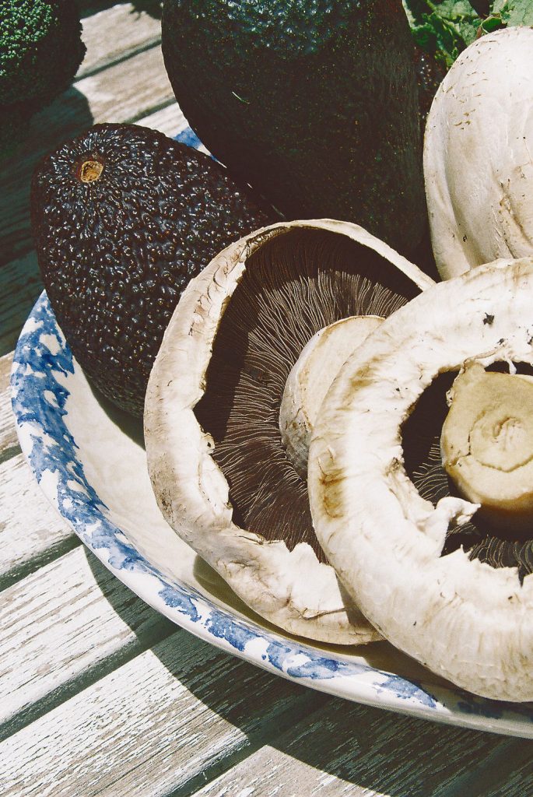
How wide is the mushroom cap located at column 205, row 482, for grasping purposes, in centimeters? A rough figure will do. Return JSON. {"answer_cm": 8}
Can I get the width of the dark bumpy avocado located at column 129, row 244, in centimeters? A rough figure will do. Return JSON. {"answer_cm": 7}
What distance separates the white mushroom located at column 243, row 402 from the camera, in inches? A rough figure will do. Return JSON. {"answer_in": 11}
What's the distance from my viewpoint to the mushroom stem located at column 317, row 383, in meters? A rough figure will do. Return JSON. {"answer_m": 0.27}
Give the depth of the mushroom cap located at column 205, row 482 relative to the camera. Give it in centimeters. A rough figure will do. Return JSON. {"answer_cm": 26}
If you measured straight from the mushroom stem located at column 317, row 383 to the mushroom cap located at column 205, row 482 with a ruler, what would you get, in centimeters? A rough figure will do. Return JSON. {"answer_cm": 4}
